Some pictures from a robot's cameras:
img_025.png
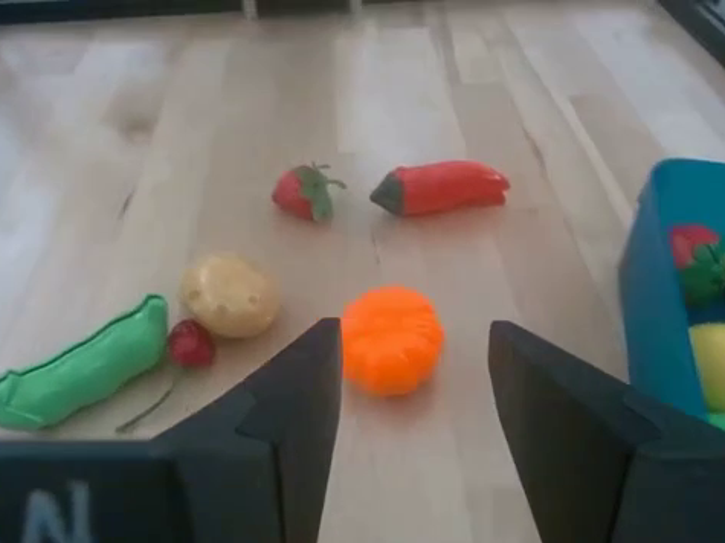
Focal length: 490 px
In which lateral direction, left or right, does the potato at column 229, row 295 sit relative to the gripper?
left
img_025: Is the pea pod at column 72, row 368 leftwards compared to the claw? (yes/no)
yes
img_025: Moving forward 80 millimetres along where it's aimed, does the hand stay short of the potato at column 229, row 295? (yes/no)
yes
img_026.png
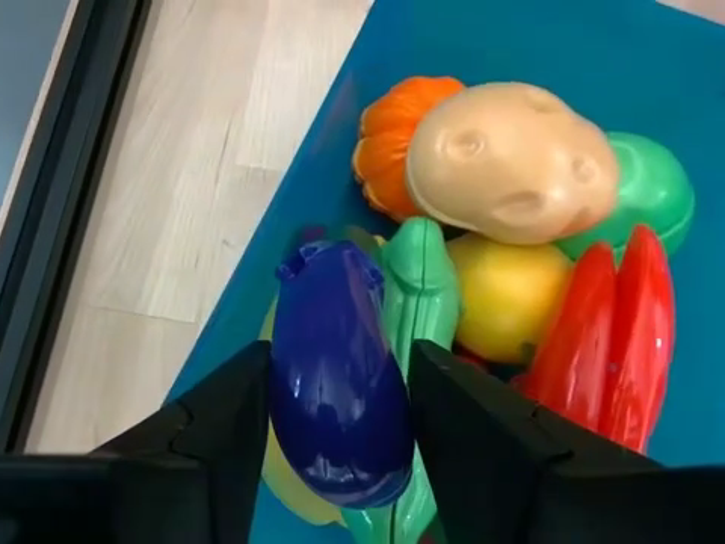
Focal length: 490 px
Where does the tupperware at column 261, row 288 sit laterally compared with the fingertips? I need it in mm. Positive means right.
-19
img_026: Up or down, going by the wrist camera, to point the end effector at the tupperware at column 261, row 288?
up
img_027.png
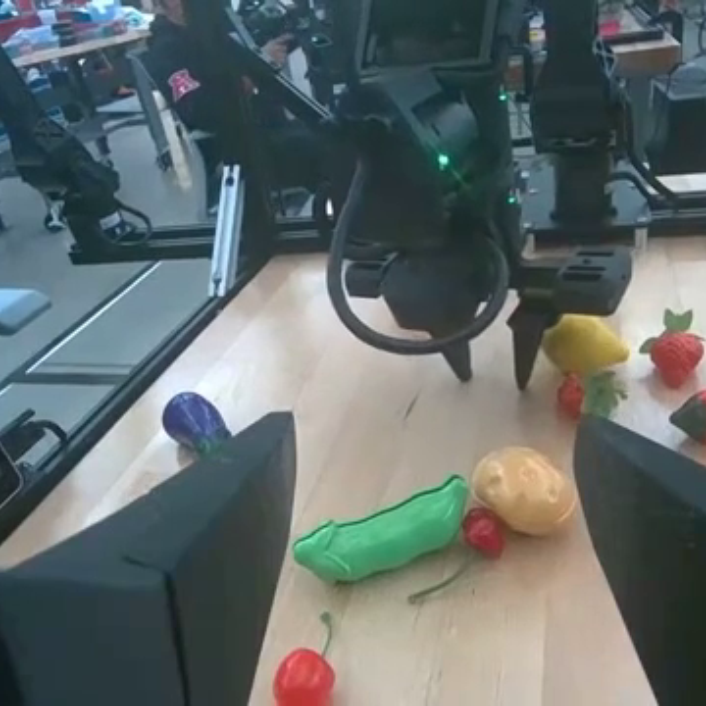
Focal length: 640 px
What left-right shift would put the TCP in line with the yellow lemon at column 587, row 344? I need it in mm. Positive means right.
126
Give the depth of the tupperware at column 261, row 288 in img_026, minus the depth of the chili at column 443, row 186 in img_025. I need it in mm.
-183
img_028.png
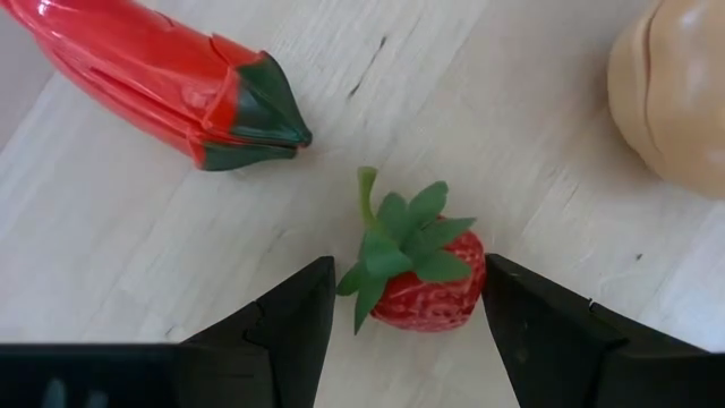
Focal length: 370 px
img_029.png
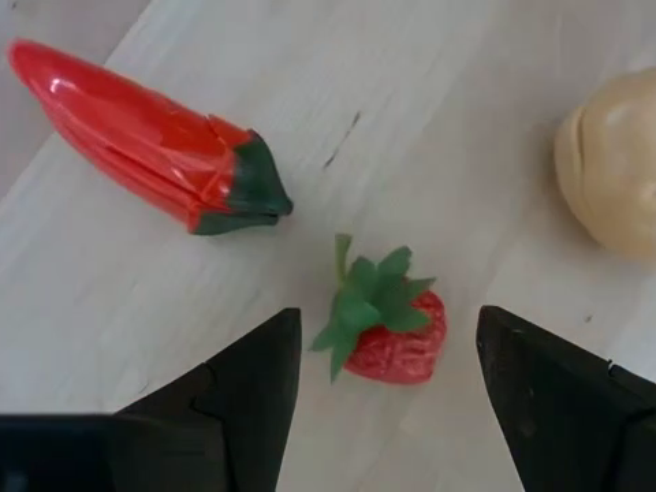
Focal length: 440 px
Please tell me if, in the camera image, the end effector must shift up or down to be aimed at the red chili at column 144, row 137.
up
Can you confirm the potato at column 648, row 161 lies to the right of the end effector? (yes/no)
yes
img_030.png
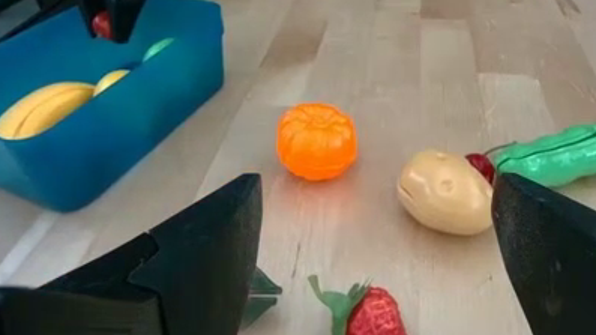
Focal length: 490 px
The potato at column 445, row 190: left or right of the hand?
right
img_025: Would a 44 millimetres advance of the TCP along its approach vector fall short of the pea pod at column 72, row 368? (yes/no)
yes
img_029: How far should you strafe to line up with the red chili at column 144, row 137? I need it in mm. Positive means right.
-57
